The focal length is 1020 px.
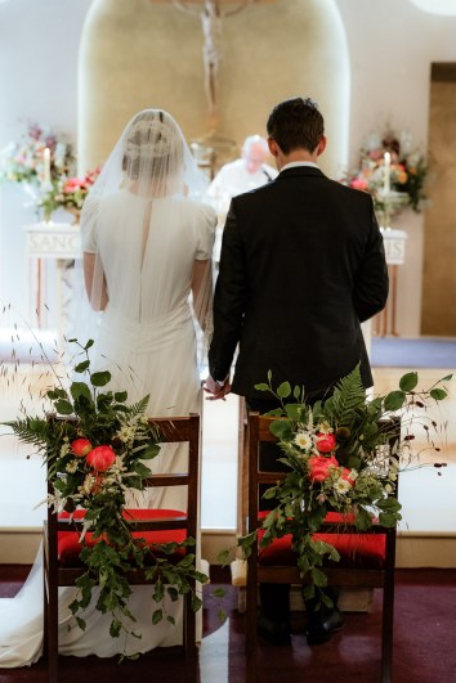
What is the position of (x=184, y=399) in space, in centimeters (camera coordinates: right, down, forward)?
(-15, 19, 344)

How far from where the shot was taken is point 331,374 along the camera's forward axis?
10.6 feet

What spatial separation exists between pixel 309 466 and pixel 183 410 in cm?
86

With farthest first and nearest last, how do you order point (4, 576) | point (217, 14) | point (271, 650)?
1. point (217, 14)
2. point (4, 576)
3. point (271, 650)

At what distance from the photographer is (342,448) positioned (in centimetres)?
275

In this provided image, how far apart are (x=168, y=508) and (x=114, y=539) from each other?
717 mm

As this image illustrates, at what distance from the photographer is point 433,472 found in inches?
213

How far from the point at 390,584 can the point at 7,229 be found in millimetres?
7568

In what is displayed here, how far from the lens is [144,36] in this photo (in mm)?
10131

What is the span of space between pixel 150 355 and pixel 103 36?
24.2 ft

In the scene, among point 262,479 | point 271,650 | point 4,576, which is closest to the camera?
point 262,479

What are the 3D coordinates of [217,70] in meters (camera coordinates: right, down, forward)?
(-0.11, -2.61, 9.87)

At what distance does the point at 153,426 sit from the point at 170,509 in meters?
0.58

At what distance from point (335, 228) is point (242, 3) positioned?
7143mm

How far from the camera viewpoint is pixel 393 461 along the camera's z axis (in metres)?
2.74

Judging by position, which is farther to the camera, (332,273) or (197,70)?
(197,70)

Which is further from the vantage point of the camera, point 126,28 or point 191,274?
point 126,28

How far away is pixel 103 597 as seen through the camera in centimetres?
272

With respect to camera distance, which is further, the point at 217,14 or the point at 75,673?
the point at 217,14

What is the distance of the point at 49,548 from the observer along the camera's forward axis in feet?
9.32

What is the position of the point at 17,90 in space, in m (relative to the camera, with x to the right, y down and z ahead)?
(-1.99, -2.37, 9.67)

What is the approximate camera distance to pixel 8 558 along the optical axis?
4148mm

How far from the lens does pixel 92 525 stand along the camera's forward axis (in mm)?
2773
